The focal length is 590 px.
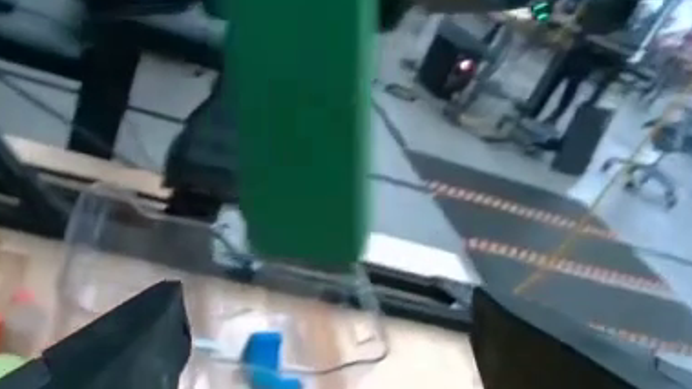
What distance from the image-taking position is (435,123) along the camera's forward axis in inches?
191.08

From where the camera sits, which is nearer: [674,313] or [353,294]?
[353,294]

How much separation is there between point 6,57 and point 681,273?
411.3cm

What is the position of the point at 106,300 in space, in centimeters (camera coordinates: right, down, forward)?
(-22.3, 9.9, 52.6)

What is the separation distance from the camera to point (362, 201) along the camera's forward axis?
10.5cm

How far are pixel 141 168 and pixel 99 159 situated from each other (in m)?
0.052

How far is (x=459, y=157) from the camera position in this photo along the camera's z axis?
435.0 centimetres

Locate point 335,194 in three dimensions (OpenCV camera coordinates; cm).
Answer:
(-0.2, 0.0, 10.4)

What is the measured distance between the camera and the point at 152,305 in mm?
89

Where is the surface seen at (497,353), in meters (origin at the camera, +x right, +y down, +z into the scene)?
(0.024, 0.026, 0.098)

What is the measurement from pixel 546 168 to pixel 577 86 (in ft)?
2.411

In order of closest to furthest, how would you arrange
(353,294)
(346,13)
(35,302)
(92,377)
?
(92,377), (346,13), (35,302), (353,294)

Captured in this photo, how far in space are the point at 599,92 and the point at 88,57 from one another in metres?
4.872

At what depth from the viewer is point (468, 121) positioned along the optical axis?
16.541 ft

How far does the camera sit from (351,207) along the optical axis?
10.4 centimetres

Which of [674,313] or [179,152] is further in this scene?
[674,313]

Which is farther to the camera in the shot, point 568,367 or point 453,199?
point 453,199

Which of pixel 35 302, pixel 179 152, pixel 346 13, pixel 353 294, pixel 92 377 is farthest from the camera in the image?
pixel 353 294

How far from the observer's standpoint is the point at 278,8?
0.093 meters

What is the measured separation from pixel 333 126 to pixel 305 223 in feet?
0.060

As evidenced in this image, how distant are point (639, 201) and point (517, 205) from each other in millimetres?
1485

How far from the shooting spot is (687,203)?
5060 mm

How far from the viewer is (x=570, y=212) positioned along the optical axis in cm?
424.6
